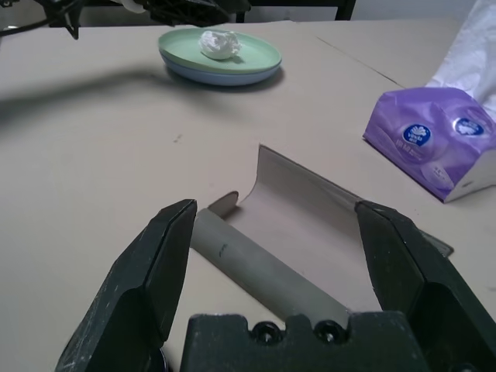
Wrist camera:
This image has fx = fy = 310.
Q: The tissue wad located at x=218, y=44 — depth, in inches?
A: 17.8
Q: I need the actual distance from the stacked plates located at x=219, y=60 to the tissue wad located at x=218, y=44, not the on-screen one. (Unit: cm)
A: 2.6
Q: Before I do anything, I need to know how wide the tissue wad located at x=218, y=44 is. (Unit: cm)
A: 4.2
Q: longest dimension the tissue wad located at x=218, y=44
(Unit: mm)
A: 60
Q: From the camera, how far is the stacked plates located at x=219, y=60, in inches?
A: 18.7
